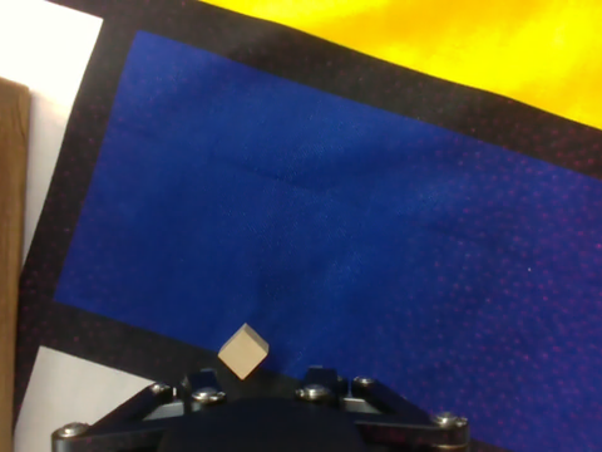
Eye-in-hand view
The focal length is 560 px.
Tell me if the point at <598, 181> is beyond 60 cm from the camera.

no

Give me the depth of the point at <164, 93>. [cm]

31.4 cm

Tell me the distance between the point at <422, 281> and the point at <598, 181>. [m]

0.113 m

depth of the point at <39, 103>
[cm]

31.0 cm

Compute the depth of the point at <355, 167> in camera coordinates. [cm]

32.0 cm

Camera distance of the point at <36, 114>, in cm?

31.0 cm

